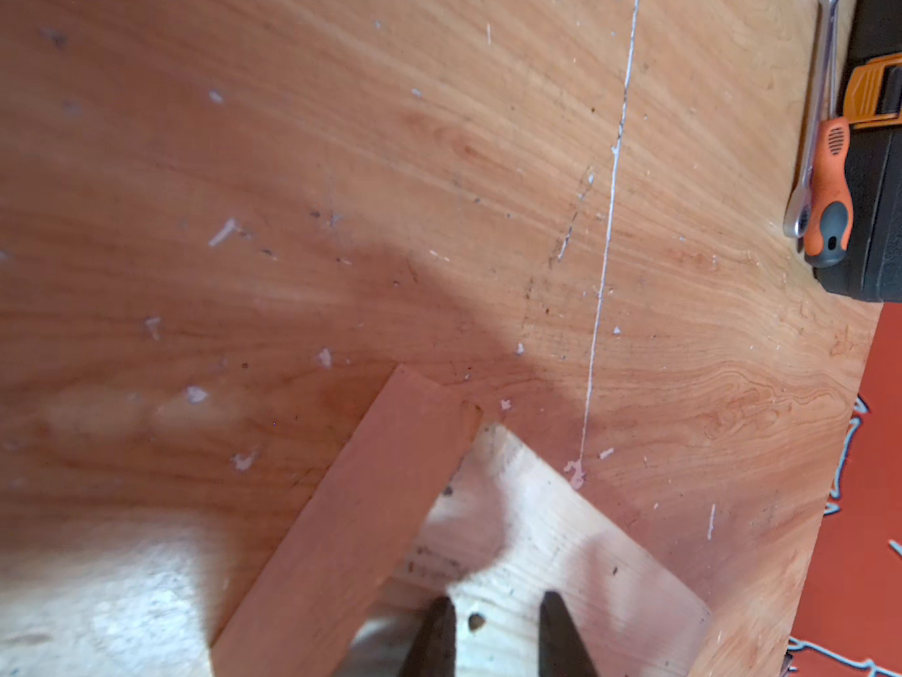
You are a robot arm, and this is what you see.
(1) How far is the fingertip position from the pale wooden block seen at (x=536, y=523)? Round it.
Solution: Distance is 2 cm.
